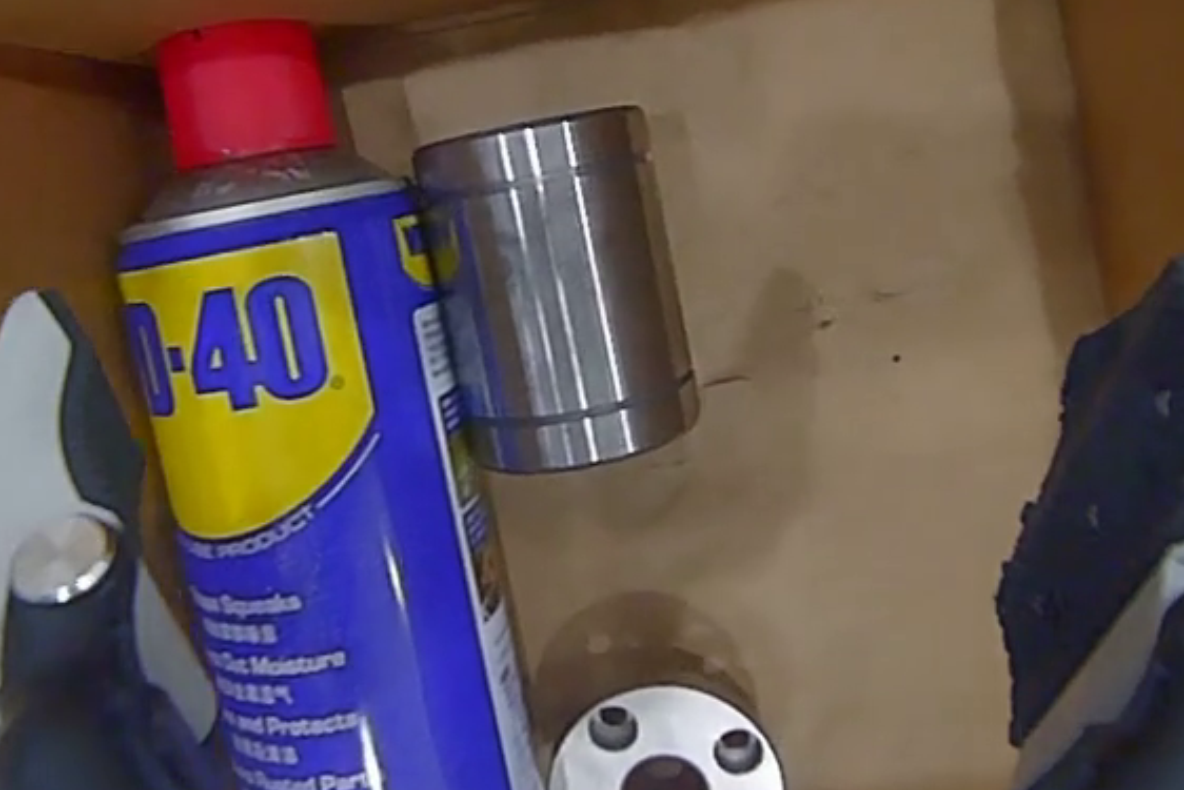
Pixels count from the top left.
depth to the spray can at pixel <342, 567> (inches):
7.7
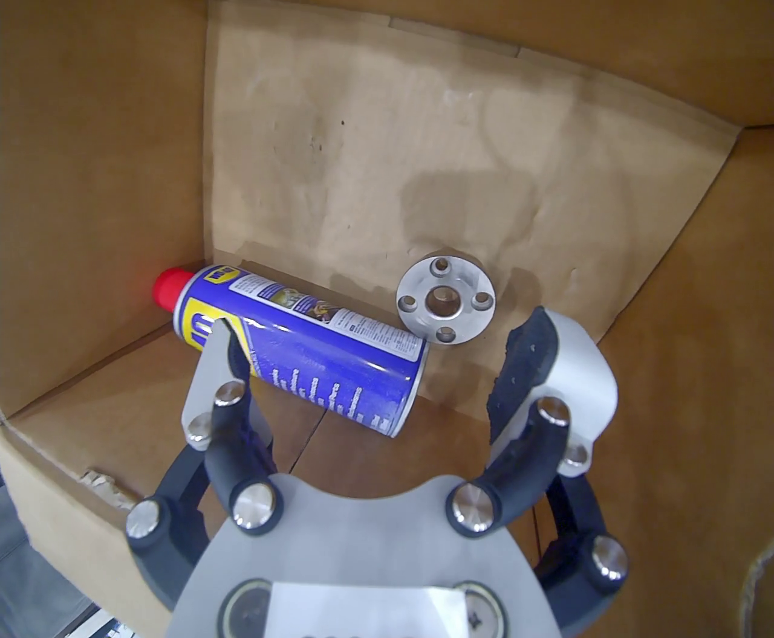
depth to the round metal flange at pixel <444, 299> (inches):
7.3
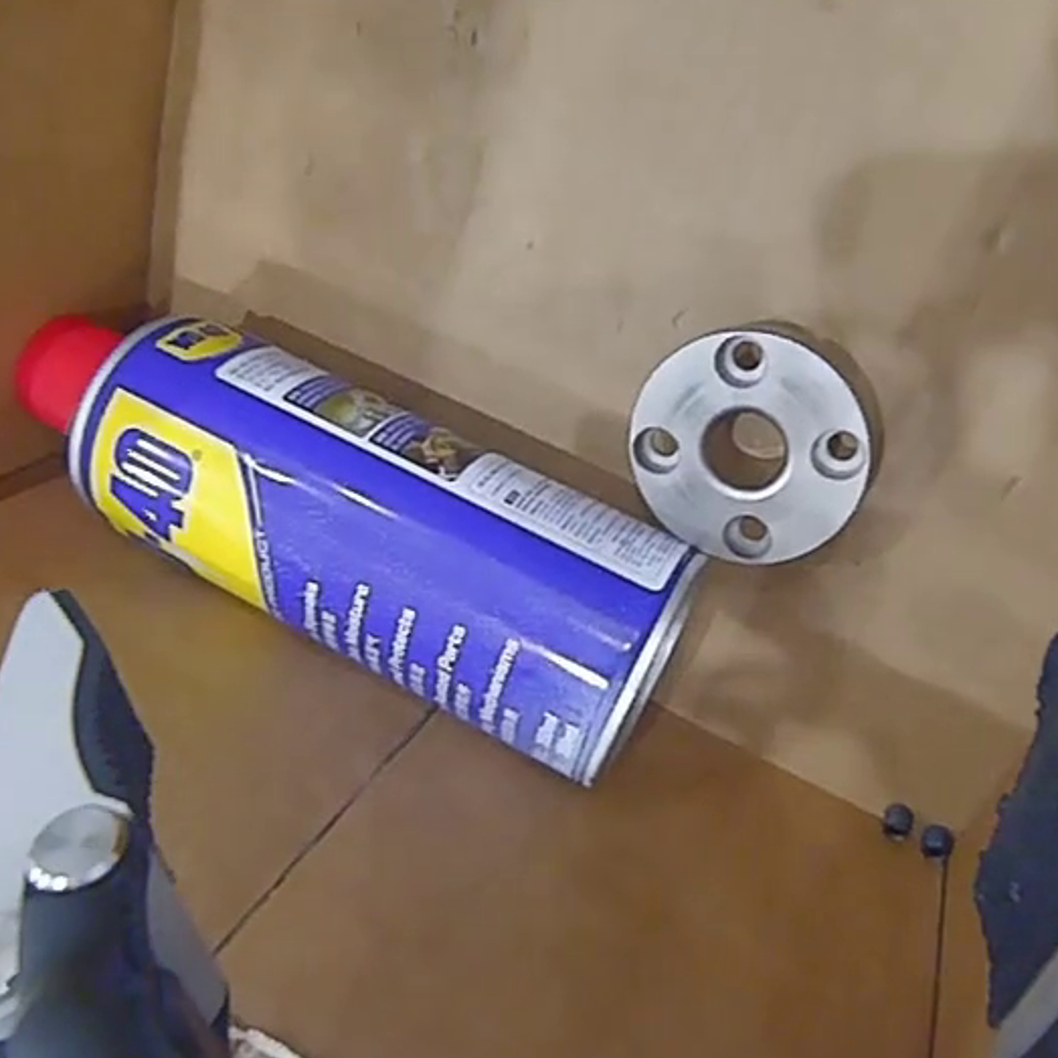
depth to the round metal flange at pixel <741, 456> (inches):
9.5
